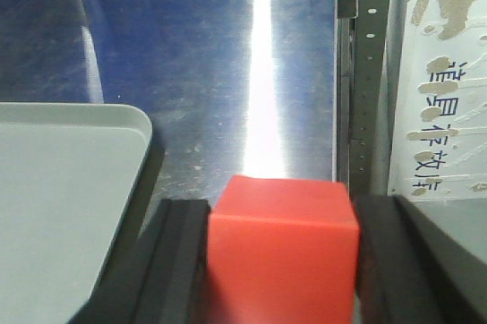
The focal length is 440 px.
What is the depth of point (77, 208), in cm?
29.8
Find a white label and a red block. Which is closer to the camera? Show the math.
White label: pixel (479, 87), depth ≈ 87.6 cm
Red block: pixel (286, 216), depth ≈ 9.9 cm
Depths: 9.9 < 87.6
Closer to the camera: red block
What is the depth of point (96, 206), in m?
0.30
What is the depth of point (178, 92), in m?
0.37
